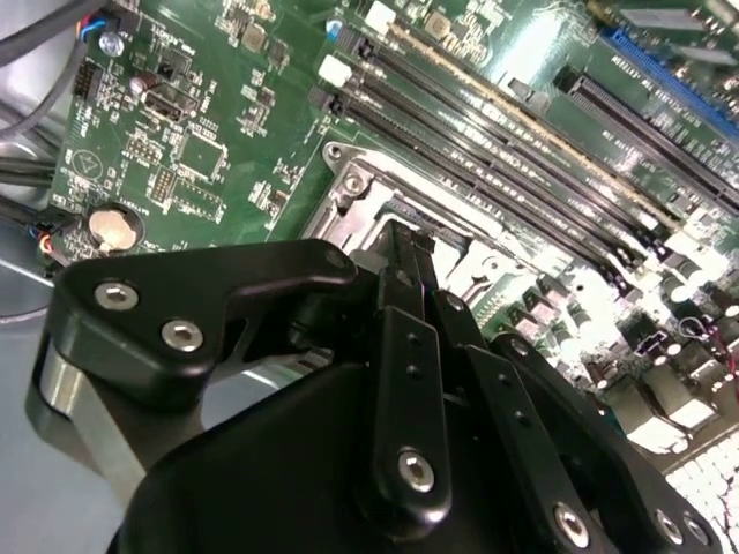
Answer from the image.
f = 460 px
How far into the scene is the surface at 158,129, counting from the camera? Roughly 7.0 inches.
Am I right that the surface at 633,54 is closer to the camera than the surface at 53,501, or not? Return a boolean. true
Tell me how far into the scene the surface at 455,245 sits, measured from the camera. Close to 7.6 inches.
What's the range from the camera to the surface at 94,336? About 2.6 inches.
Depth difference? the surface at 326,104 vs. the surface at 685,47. It's 1.3 inches deeper.
